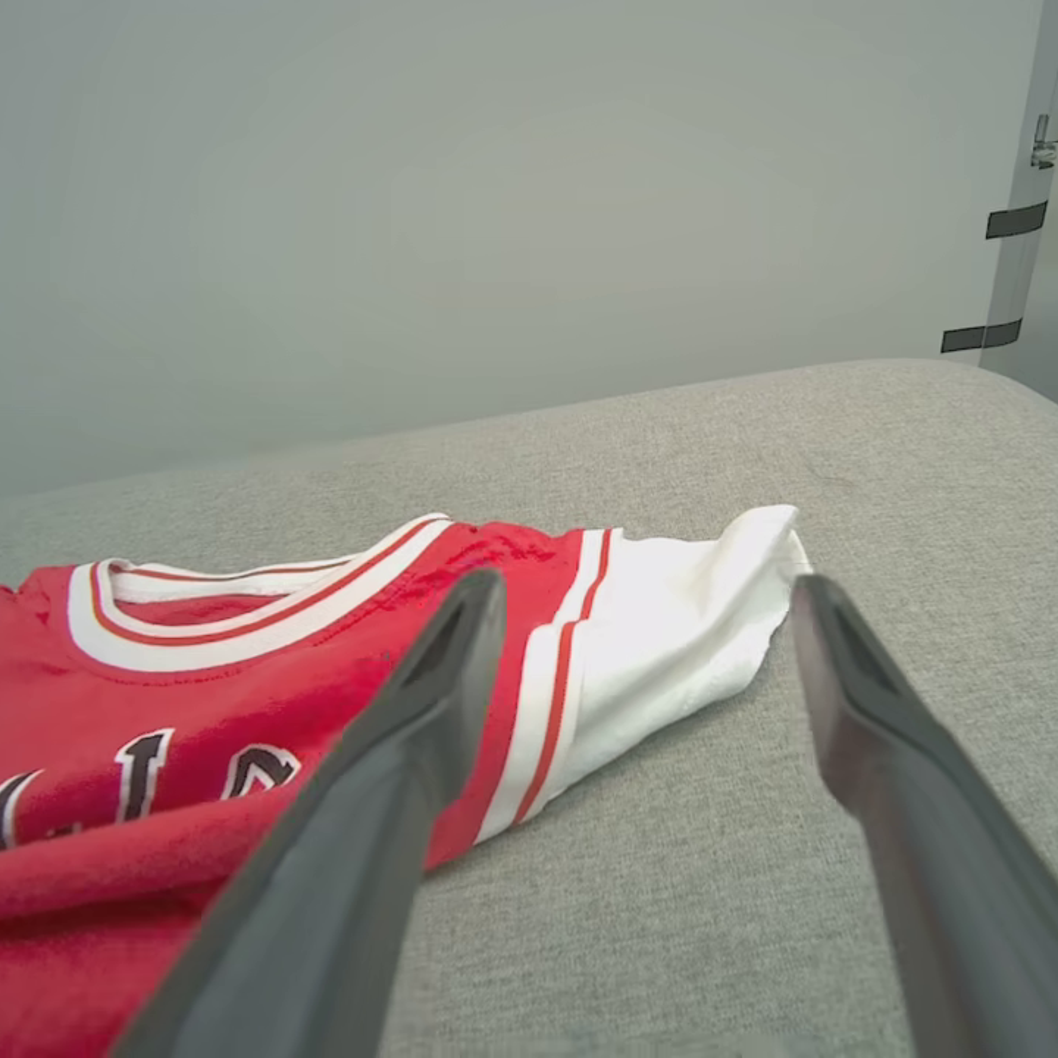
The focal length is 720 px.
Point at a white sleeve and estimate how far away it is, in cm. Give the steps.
Pixel: (673, 637)
Endpoints: (575, 628), (740, 691)
Size in pixels = √((740 - 575)² + (691 - 628)²) = 177 px
Actual size ≈ 5.6 cm
Depth = focal length · actual size / size in pixels = 720 · 5.6 / 177 = 22.8 cm
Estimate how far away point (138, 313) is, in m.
0.521
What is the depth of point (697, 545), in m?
0.281
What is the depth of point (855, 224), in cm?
55.9
